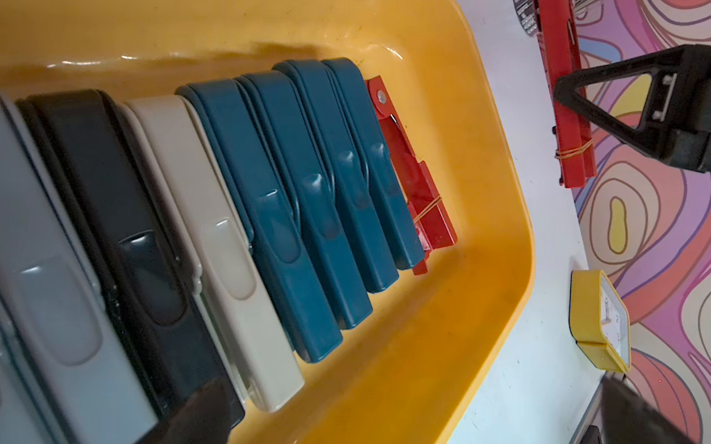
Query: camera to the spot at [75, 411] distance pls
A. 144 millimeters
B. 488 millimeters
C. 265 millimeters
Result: A. 144 millimeters
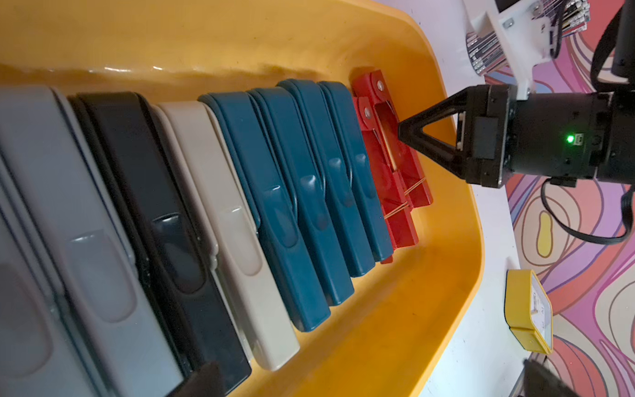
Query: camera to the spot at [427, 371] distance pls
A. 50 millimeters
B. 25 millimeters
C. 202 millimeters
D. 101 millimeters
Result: C. 202 millimeters
